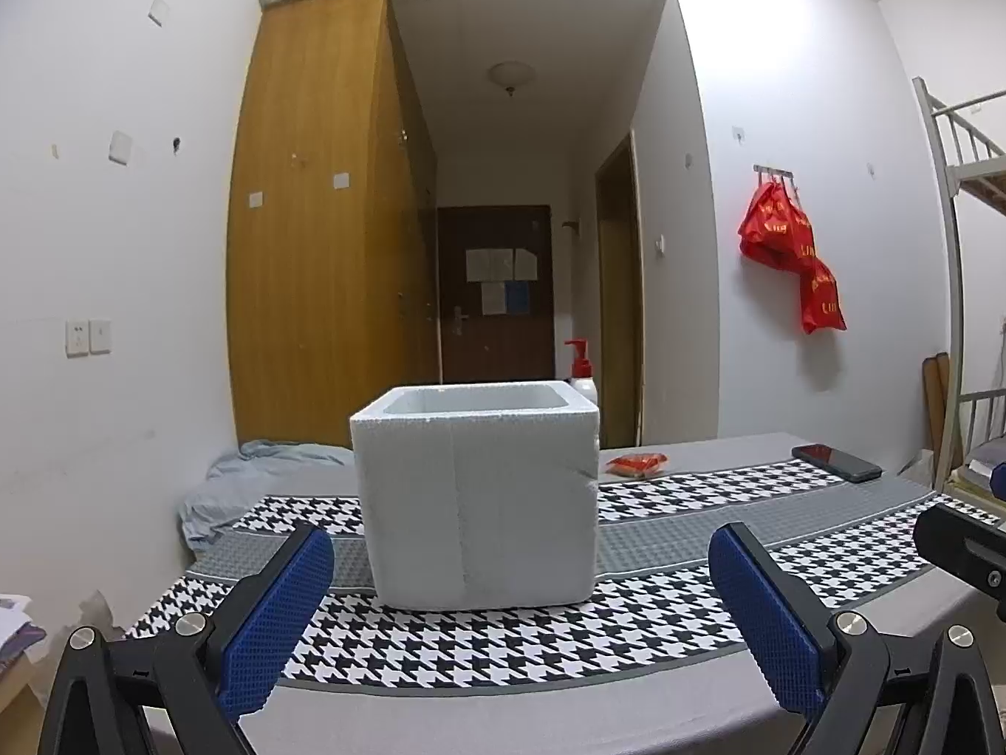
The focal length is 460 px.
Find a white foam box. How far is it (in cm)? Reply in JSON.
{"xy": [481, 478], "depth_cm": 31.9}
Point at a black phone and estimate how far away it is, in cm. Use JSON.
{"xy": [834, 461], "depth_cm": 58.7}
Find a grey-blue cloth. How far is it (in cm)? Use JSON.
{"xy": [247, 474], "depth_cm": 132.3}
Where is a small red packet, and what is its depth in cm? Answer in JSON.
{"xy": [633, 465], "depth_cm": 64.1}
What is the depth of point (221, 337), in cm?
145.9
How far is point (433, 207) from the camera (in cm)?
373.5
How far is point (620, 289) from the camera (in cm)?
301.5
